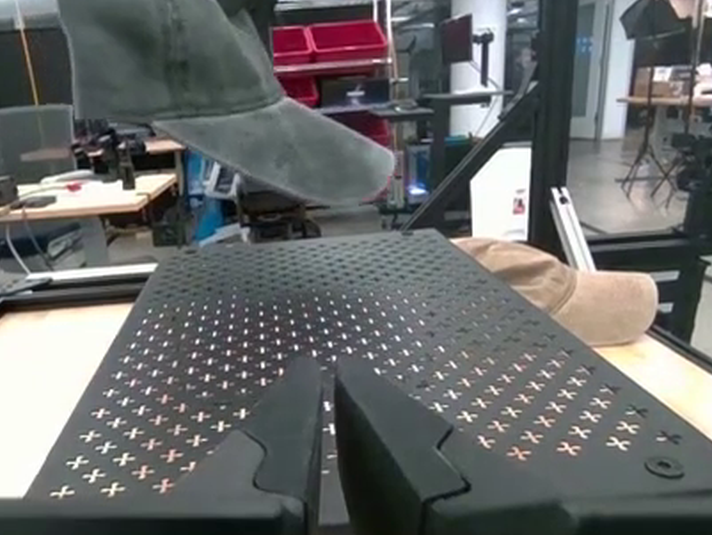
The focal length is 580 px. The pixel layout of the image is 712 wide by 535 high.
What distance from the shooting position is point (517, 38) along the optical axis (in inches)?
154.95

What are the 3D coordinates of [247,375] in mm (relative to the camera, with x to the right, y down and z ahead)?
(-46, 46, 240)

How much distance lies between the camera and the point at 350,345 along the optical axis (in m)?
0.268

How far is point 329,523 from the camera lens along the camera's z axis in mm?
161

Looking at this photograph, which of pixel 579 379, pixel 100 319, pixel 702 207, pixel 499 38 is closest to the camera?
pixel 579 379

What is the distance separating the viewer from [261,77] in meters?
0.319

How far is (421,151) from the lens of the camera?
389.1 cm

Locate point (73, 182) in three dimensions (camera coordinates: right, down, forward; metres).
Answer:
(-1.232, -0.374, 2.379)

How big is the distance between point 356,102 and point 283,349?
4.609 metres

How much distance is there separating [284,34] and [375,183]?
460.3cm

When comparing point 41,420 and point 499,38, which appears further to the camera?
point 499,38

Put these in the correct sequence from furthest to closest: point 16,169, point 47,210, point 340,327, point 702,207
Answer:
point 16,169, point 47,210, point 702,207, point 340,327

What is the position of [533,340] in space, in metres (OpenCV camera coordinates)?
(0.079, 0.033, 0.272)

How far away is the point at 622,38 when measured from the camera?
15.555 feet

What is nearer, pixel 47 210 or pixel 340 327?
pixel 340 327

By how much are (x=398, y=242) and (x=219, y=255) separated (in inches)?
5.18

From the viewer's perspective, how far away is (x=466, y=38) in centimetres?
369.3

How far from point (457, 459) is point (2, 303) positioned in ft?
2.691

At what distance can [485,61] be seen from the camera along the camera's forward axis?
3.730m

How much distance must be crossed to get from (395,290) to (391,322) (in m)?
0.046

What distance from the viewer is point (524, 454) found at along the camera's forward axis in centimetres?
19.0

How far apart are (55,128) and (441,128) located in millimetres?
2238

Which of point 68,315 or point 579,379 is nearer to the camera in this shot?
point 579,379
